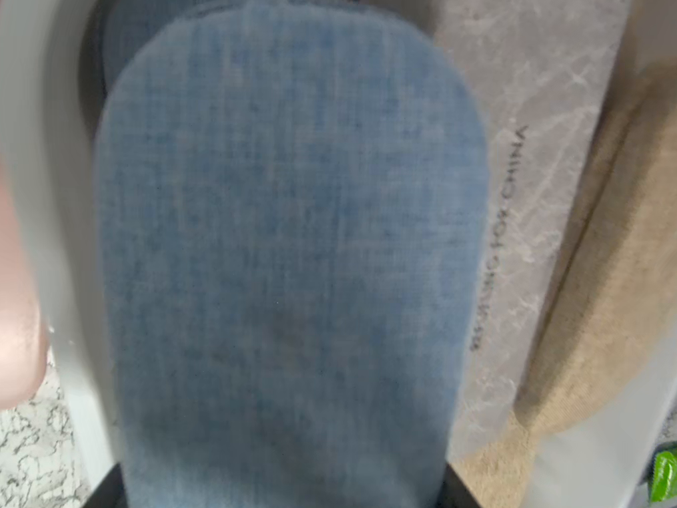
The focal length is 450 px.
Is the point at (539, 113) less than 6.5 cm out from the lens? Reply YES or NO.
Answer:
NO
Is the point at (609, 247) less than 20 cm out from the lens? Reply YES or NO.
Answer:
YES
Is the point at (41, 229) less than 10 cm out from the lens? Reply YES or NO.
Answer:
YES
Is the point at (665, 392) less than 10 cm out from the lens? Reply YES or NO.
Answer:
NO
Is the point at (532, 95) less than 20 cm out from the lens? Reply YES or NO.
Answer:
YES
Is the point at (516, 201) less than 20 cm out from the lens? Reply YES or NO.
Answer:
YES
